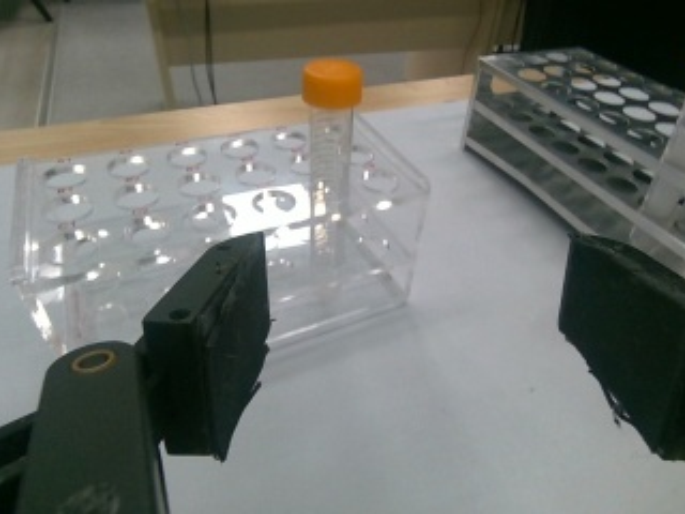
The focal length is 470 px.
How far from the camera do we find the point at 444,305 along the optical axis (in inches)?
9.64

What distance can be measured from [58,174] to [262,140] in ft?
0.28

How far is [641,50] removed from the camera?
111.7 centimetres

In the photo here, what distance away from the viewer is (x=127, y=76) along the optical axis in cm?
219.6

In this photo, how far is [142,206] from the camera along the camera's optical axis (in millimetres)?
182

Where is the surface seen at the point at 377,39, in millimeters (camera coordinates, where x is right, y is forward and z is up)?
(121, 1566, 736)

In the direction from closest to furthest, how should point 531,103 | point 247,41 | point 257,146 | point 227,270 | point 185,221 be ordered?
point 227,270 → point 185,221 → point 257,146 → point 531,103 → point 247,41

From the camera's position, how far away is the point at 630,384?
0.257ft

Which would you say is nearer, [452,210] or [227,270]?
[227,270]

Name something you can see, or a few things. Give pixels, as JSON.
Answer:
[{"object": "clear plastic rack", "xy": [127, 247]}]

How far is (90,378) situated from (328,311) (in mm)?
171

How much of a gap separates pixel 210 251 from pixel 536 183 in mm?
270

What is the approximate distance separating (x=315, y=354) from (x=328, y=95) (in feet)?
0.39

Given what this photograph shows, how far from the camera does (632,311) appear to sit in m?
0.08

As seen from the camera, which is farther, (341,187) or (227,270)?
(341,187)

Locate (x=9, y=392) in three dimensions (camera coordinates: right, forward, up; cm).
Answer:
(-13.7, 19.8, -5.6)

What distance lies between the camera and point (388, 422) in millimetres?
193

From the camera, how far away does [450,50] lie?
5.421ft
